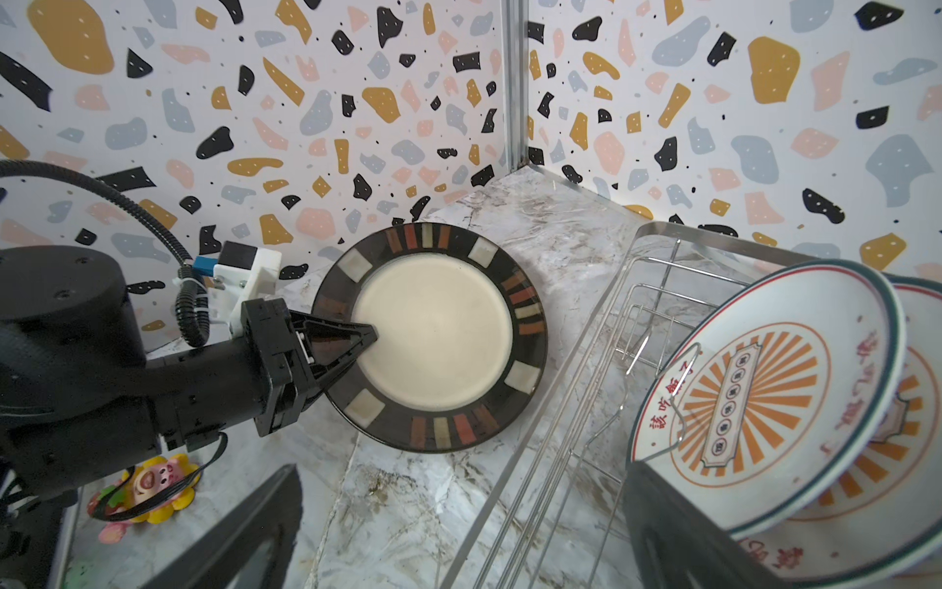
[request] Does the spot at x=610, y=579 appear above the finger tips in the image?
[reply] No.
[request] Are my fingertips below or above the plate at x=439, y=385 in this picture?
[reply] Below.
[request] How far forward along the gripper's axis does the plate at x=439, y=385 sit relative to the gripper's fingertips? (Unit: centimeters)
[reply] 18.0 centimeters.
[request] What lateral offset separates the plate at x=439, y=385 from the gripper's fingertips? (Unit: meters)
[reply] Left 0.020 meters.
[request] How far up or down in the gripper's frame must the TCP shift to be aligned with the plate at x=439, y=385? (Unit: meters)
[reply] Down 0.126 meters.
